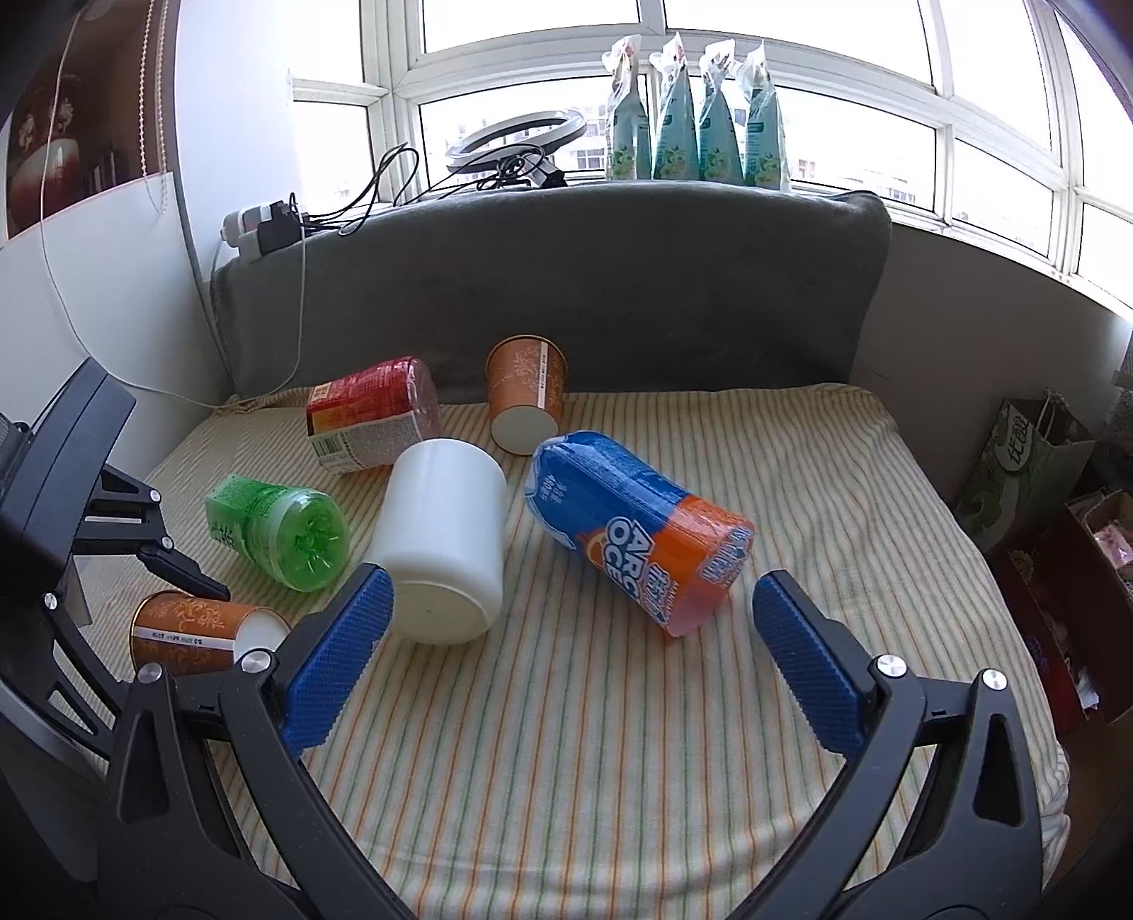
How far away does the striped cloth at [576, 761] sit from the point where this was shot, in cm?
15.3 cm

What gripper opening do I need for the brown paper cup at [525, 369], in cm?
5.7 cm

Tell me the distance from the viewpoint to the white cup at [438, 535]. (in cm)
18.7 cm

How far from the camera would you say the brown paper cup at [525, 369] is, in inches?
13.1 in

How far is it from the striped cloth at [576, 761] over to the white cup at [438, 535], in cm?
11.9 cm

